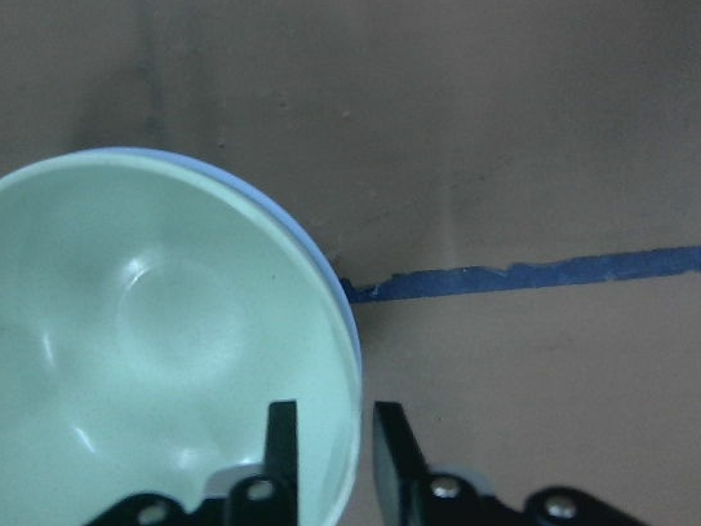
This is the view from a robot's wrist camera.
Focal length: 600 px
Q: I'm the arm. In my wrist camera, how far is the bowl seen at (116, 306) above or below where I'm pointing in cm?
A: up: 2.3 centimetres
Q: How far forward of the tool tip is the bowl, along the tool axis in cm?
A: 5.8 centimetres
Q: Tell me whether the bowl is left or right of the end effector.
A: left
